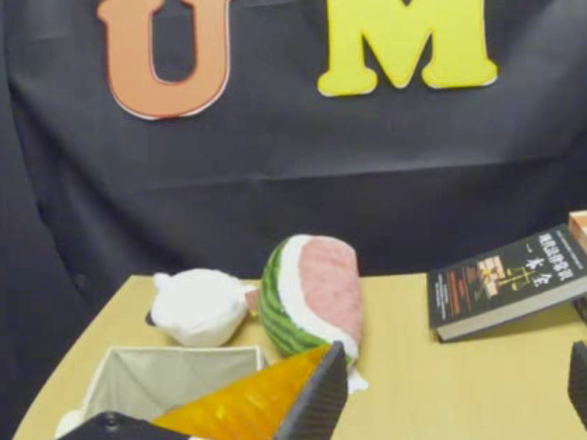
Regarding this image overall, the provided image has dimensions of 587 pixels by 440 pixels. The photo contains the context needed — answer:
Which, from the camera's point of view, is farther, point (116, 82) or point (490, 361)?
point (116, 82)

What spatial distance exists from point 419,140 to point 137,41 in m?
0.665

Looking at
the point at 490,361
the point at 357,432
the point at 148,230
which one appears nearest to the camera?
the point at 357,432

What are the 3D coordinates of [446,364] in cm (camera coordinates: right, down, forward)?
(19.8, 24.3, 59.8)

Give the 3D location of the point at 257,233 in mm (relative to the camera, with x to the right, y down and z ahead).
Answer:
(-80, 34, 994)

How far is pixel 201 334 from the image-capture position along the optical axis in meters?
0.684

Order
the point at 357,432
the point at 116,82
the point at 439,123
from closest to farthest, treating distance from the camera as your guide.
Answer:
the point at 357,432 → the point at 439,123 → the point at 116,82

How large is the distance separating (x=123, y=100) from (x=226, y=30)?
0.302 m

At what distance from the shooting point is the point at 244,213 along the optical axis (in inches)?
38.68

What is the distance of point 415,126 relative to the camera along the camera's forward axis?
0.835 m

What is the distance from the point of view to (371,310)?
30.58 inches

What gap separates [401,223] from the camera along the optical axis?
0.919 metres

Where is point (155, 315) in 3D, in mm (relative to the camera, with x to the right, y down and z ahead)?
(-234, 176, 697)

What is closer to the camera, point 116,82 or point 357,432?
point 357,432

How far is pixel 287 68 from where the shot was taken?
84.6cm

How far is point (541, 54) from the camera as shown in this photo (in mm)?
719

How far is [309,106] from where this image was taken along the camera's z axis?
86.5cm

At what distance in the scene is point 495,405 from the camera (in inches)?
19.46

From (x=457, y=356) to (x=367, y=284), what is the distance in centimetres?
28.8

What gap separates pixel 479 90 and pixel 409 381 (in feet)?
2.010

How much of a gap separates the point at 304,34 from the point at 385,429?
2.525 feet

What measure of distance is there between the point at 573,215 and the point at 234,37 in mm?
754
